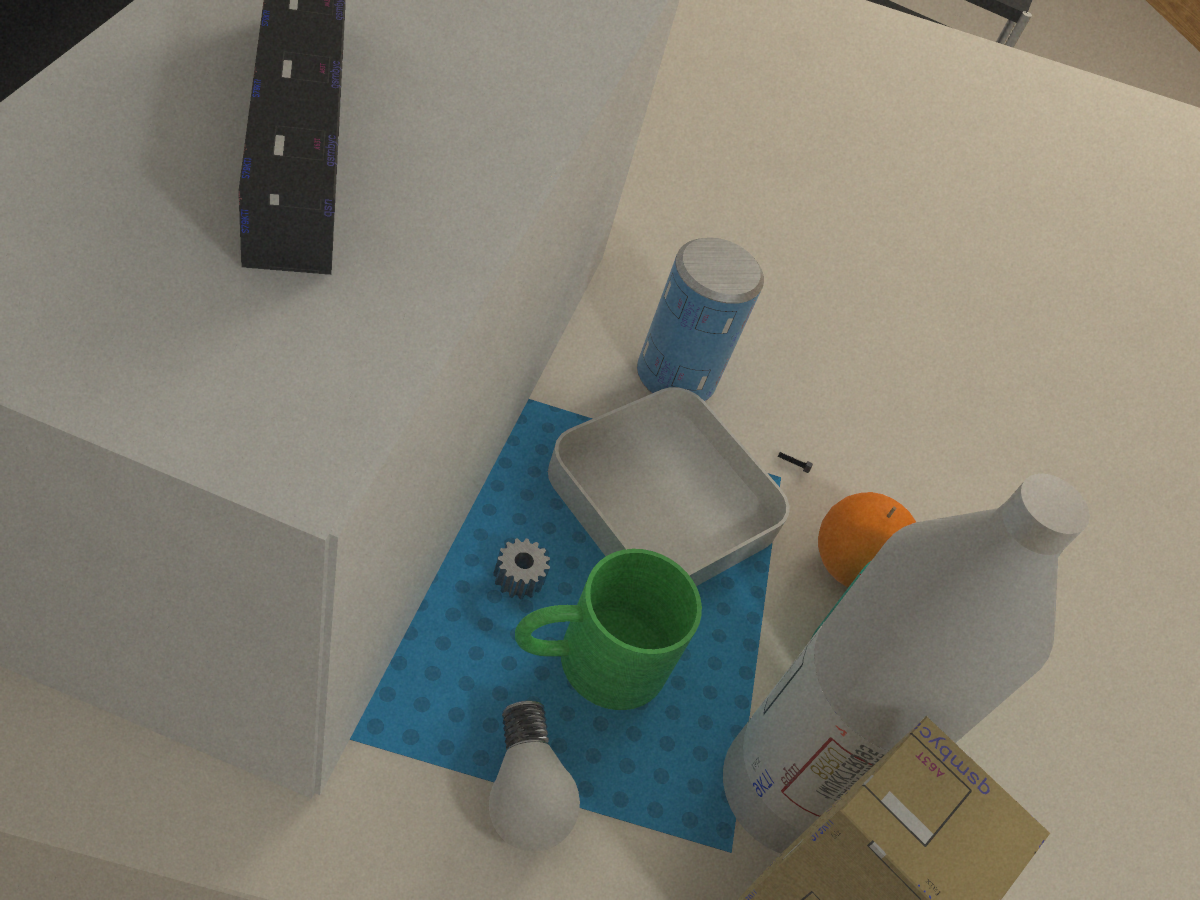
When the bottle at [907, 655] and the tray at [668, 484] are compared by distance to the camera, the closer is the bottle.
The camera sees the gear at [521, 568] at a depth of 724 mm.
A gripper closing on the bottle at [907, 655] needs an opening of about 84 mm.
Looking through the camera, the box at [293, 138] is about 488 mm away.
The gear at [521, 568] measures 32 mm across.
